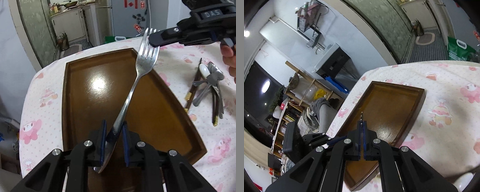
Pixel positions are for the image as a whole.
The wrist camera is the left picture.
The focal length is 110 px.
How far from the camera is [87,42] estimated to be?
1.719m

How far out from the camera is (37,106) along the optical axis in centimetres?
18.7

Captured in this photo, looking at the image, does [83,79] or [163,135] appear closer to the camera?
[163,135]

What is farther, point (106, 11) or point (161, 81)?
point (106, 11)

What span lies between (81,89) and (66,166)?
0.155 meters

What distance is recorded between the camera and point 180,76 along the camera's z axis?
22.5cm

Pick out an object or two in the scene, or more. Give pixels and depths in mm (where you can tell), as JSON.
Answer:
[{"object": "brown tray", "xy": [80, 113], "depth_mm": 163}, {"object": "fork", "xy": [133, 87]}, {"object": "desk", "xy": [222, 137]}]

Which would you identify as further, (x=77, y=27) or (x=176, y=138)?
(x=77, y=27)

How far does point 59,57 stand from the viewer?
4.858ft

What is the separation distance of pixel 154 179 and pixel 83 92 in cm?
18.1

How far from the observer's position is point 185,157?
0.351 feet

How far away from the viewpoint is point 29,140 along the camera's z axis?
13.5cm

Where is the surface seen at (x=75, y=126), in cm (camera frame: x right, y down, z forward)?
(-6.4, 4.6, 14.9)

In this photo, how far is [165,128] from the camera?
0.140 m

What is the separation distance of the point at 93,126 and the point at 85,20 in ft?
5.699

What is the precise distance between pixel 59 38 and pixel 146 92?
6.605ft

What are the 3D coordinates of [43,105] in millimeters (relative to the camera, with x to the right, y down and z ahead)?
(-162, 21, 188)

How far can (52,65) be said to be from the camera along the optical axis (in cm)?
28.0
